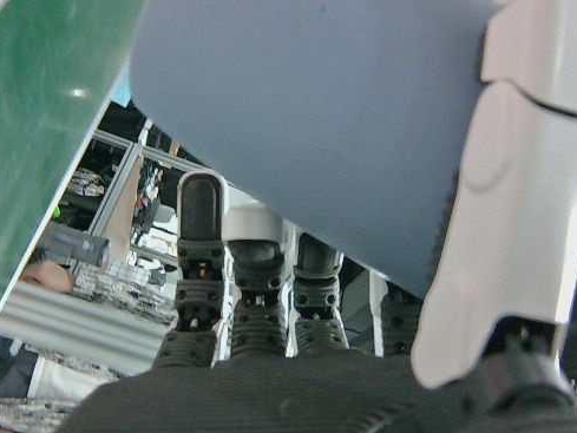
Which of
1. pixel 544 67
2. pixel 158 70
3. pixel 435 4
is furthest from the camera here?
pixel 158 70

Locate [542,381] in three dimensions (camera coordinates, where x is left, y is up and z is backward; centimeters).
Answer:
(-3.7, -2.4, -8.0)

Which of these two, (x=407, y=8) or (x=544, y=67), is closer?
(x=544, y=67)

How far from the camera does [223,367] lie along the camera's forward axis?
0.115 metres

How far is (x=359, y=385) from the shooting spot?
104mm

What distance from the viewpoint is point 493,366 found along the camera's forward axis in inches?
3.29

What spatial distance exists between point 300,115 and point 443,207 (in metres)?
0.039

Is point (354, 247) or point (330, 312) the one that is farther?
point (330, 312)

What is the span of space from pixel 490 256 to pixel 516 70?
31 mm

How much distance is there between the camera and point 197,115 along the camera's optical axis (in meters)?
0.155

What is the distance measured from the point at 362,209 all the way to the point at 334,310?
85 mm

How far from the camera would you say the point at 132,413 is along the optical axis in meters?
0.105

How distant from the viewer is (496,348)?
8.6cm

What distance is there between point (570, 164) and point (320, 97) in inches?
2.26

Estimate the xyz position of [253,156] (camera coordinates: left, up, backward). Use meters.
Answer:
(0.009, 0.015, -0.140)

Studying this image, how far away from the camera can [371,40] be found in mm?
125

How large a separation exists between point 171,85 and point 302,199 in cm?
6.0

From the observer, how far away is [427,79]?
0.117m

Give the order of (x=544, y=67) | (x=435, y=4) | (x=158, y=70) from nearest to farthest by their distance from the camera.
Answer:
(x=544, y=67), (x=435, y=4), (x=158, y=70)

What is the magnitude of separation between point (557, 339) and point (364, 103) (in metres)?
0.062

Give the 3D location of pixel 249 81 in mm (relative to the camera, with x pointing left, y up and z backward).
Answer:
(10, 34, -137)

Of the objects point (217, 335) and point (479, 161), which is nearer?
point (479, 161)

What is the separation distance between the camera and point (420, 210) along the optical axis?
0.123m
